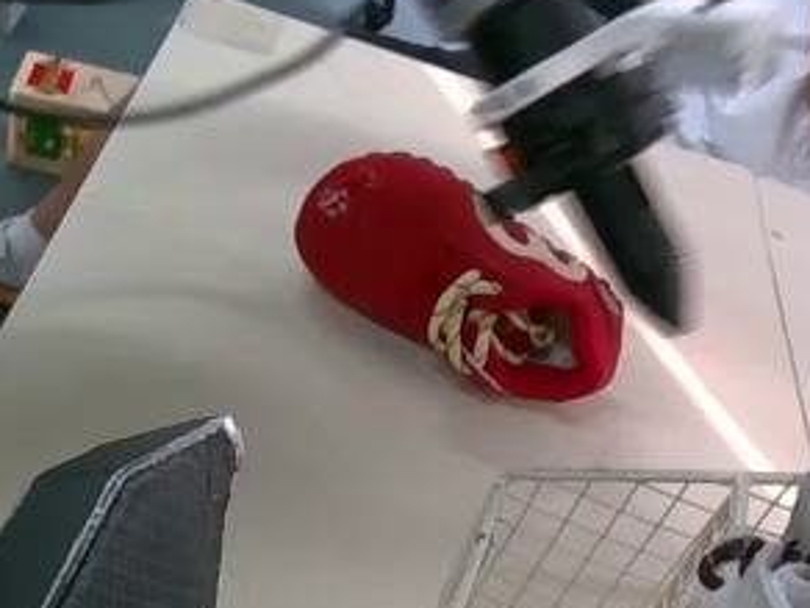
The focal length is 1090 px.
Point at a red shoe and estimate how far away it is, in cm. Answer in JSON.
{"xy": [395, 237], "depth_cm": 48.9}
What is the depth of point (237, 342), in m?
0.478
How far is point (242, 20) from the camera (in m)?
0.655
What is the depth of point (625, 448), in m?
0.510
